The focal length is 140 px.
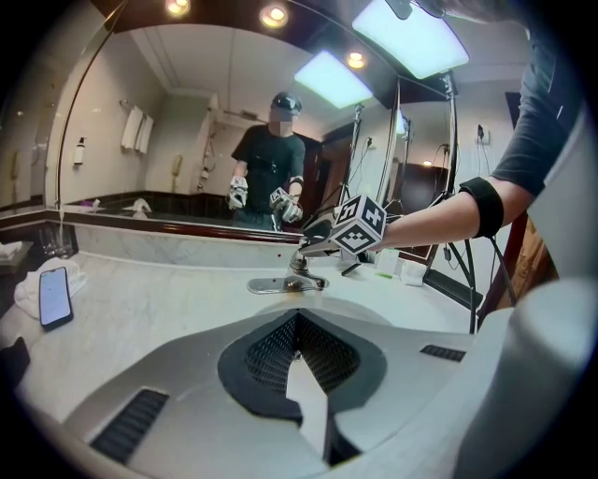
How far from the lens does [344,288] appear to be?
1.512 ft

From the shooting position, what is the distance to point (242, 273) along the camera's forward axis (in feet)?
1.355

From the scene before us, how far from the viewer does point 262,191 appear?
998 millimetres

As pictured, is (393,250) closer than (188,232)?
No

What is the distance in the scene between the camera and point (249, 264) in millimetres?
440

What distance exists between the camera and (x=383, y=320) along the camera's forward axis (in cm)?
33.8

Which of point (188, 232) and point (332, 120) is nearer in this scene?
point (188, 232)

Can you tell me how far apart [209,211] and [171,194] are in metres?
0.710

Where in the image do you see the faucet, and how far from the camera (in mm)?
(297, 272), 373 mm

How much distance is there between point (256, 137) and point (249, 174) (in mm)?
281

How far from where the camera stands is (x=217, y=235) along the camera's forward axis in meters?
0.369

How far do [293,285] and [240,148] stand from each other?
97.6cm

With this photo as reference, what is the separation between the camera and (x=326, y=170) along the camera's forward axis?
2.021 metres

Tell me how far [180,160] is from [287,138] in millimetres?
1251

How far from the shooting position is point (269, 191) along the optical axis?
1.022m

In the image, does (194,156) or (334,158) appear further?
(334,158)

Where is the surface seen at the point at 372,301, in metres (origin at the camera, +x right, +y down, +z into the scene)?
(0.253, 0.210, 0.409)

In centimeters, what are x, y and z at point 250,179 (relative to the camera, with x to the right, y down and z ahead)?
(-32.2, -42.6, 94.3)
